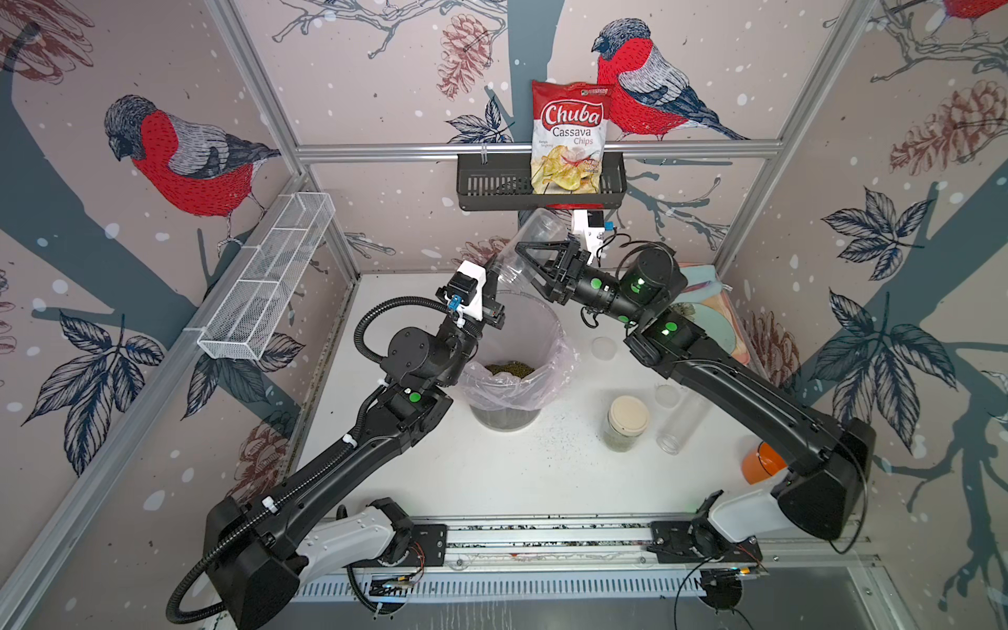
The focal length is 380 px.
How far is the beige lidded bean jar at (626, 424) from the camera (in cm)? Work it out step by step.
Physical size ≈ 7.9 cm
Edge pixels: (606, 420), (646, 428)
Size in the image = sqrt((646 - 606)^2 + (428 - 420)^2) = 41 px
Distance = focal length * physical size / size in the image = 380 * 7.9 / 41 = 73.2 cm
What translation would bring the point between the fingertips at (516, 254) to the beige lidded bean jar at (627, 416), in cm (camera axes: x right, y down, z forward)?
22.4, 30.3, 18.9
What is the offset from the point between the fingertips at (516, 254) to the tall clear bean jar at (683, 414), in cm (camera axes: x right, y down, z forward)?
40.3, 34.2, 33.7
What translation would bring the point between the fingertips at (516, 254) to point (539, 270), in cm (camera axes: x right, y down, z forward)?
3.1, 2.9, -5.3
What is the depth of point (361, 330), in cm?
41.3
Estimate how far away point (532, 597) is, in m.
0.694
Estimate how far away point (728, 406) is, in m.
0.480
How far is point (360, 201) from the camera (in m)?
1.097
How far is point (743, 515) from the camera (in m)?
0.573
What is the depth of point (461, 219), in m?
1.148
